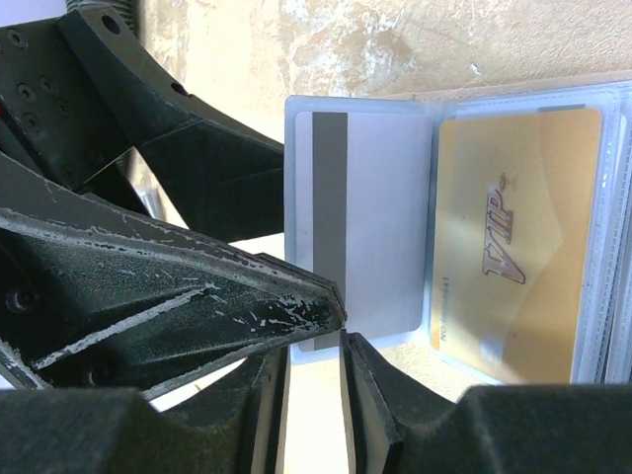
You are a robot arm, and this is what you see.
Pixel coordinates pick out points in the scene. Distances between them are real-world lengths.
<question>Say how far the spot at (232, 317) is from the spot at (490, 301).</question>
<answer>Around 8.4 centimeters, point to point.</answer>
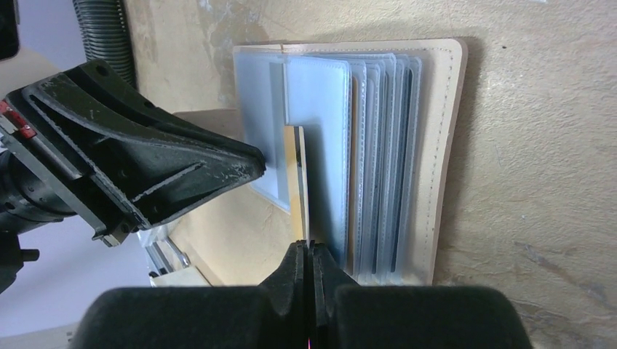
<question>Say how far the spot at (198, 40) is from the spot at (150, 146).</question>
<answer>Around 11.9 centimeters, point to point.</answer>
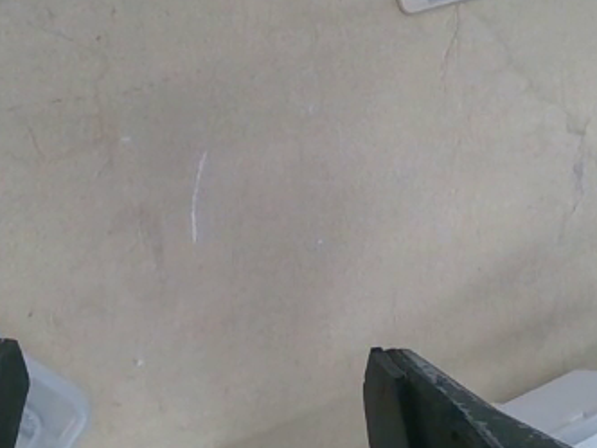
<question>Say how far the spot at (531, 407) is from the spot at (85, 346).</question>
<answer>Around 20.6 centimeters, point to point.</answer>
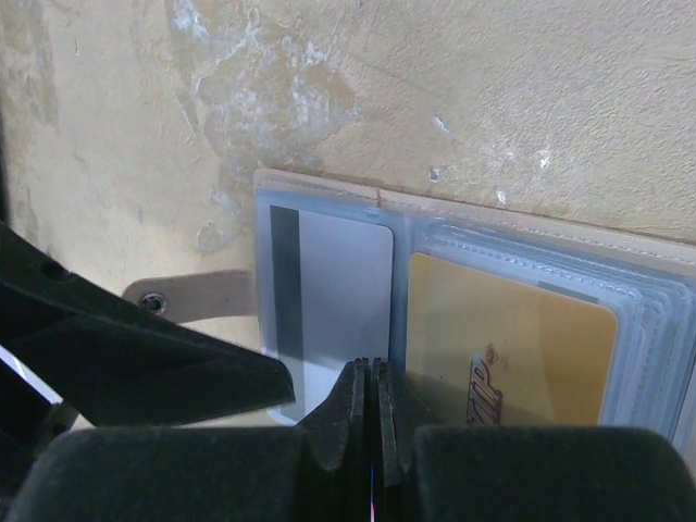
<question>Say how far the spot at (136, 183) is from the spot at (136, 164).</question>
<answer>Around 1.0 centimeters, point to point.</answer>
